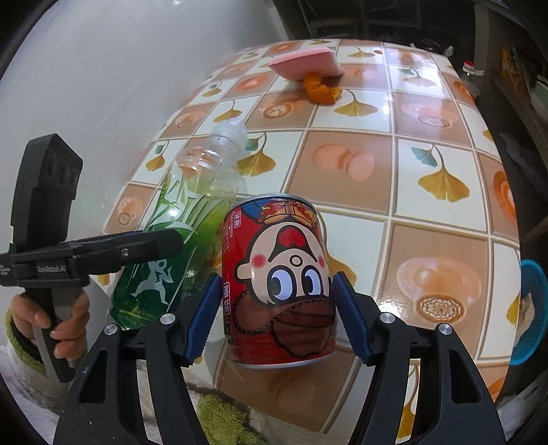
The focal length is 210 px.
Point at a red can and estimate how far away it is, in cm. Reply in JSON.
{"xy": [278, 308], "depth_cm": 8.3}
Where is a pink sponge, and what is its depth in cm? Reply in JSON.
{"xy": [294, 65], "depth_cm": 20.1}
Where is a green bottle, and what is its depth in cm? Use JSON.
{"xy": [198, 192], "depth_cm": 14.6}
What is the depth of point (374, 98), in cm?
20.5
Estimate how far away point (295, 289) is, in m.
0.088
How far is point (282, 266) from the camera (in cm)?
9.2
